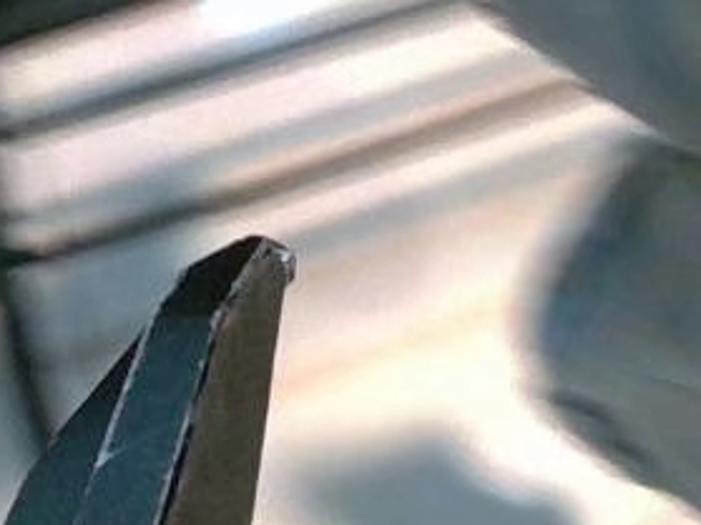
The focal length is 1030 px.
Estimate how far from the lens the point at [167, 481] is. Round it.
0.08 meters

Along the viewing direction, how far away is the point at [405, 448]? Round it.
0.81 meters

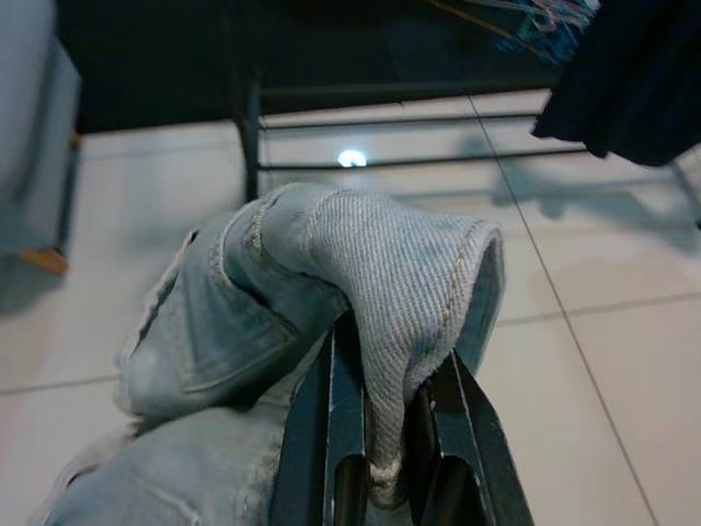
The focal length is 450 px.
Estimate how far from the lens the point at [244, 315] is. Round it.
0.14 meters

Along the viewing direction, how far away is the point at [49, 342]? Round it.
0.84 meters

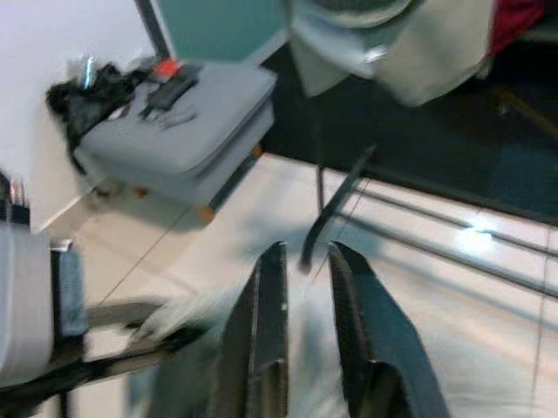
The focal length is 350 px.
Estimate how far from the lens the point at [351, 214] is. Round it.
1.16 meters

Along the viewing direction, how far away is the point at [341, 41]? Round it.
0.57 meters

